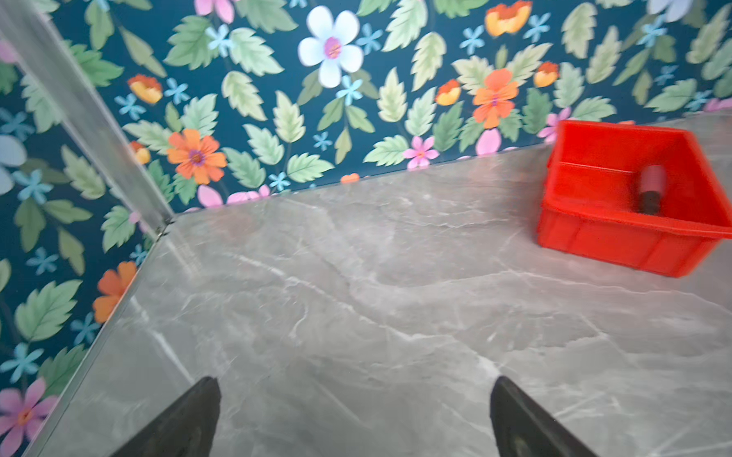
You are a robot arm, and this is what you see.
larger camera distance point (x=477, y=412) or point (x=81, y=93): point (x=81, y=93)
closer to camera (point (x=158, y=308) vs point (x=480, y=19)): point (x=158, y=308)
estimated depth of point (x=95, y=423) (cm): 23.0
point (x=293, y=297) z-depth (cm): 30.4
range to point (x=324, y=142) (cm): 46.1
Euclidean point (x=477, y=412)–point (x=95, y=423) (cm): 31.9
